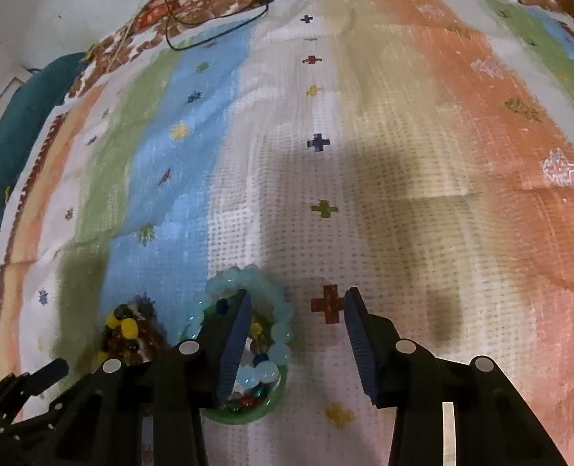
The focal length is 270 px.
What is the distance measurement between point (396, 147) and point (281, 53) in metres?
0.186

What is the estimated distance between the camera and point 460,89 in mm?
172

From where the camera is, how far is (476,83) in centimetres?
17.1

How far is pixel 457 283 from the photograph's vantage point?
12.0 cm

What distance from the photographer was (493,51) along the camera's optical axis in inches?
7.28

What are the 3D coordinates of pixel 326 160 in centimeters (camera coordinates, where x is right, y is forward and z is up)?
(2.6, 17.5, 4.9)

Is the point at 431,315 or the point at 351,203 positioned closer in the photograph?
the point at 431,315

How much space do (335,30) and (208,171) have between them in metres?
0.228

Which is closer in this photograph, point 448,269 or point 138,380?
point 138,380

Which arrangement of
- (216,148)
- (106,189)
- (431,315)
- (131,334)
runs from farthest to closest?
(106,189), (216,148), (131,334), (431,315)

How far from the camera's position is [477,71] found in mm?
177

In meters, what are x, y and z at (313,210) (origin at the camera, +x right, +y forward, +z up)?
(0.016, 0.162, 0.014)

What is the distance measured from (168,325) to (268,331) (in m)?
0.078

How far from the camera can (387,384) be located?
0.061 meters

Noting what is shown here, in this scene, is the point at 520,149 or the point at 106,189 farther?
the point at 106,189

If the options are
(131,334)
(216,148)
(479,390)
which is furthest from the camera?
(216,148)

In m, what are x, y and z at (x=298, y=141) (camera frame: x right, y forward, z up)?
(0.008, 0.189, 0.067)

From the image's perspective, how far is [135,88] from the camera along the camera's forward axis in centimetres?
33.8

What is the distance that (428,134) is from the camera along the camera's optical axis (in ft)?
0.530

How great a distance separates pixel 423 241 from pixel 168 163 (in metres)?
0.218

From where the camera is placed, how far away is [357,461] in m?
0.097

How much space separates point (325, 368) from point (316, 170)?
12.2 cm

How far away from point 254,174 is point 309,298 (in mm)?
96
